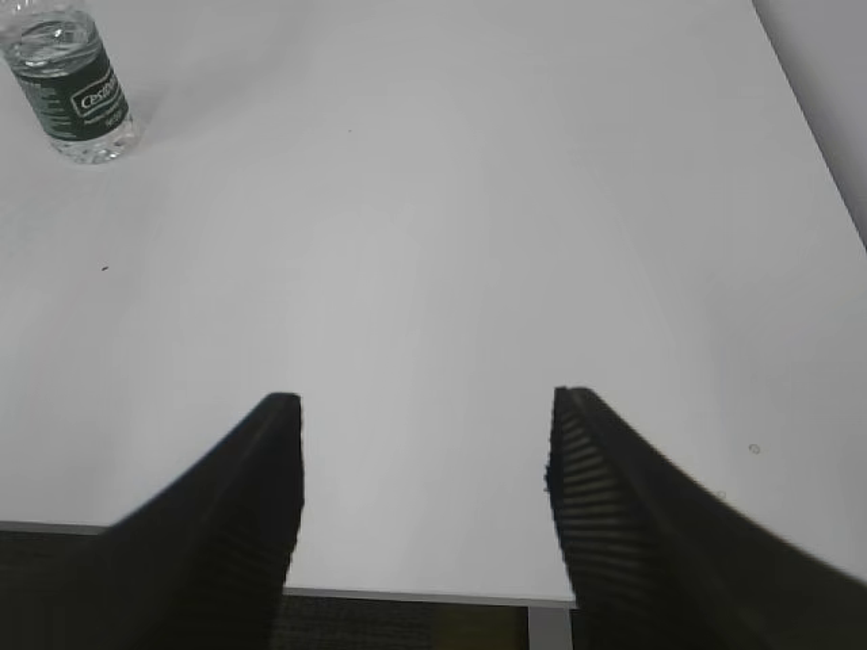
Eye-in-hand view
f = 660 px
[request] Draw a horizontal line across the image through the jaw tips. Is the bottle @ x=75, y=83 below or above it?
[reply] above
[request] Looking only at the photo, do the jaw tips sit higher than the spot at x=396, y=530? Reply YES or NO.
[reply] YES
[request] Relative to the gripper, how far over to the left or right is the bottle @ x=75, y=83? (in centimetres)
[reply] left by 22.7 centimetres
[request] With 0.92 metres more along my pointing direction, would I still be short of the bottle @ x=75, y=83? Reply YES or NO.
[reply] NO
